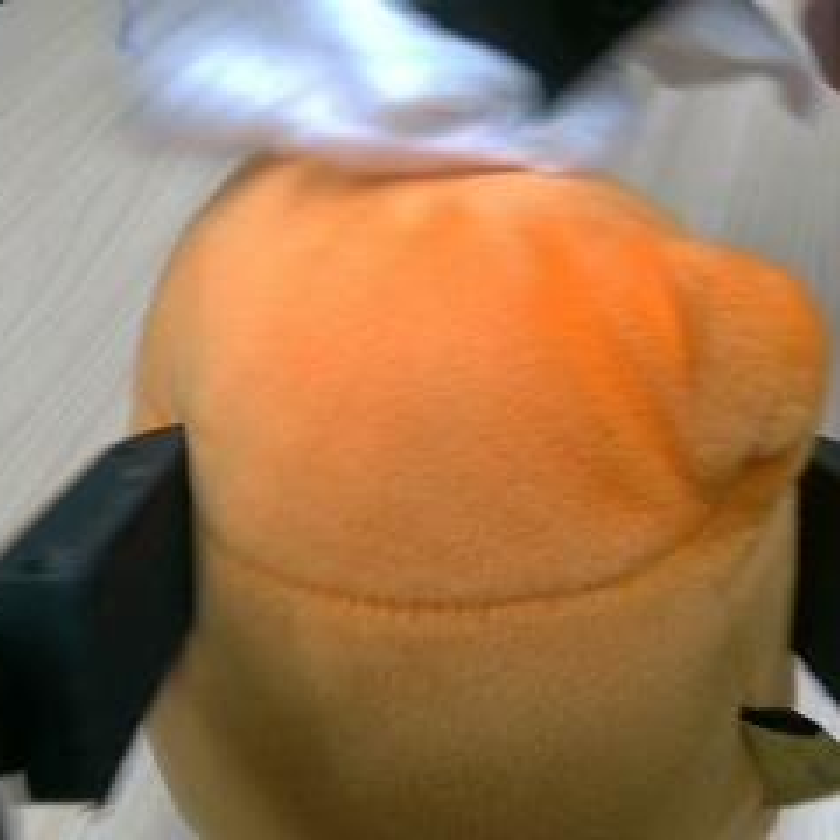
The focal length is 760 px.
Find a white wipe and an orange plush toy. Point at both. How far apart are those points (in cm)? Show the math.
White wipe: pixel (334, 78), depth ≈ 9.4 cm
Orange plush toy: pixel (488, 379), depth ≈ 6.9 cm
Offset across the image ≈ 4.2 cm
Depth offset = 9.4 − 6.9 = 2.5 cm
Straight-line distance = √(offset across the image² + depth offset²) = √(4.2² + 2.5²) = 4.9 cm
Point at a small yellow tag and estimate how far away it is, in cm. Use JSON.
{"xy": [810, 768], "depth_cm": 8.3}
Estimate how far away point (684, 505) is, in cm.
7.1
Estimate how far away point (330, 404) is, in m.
0.072
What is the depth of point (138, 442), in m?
0.084
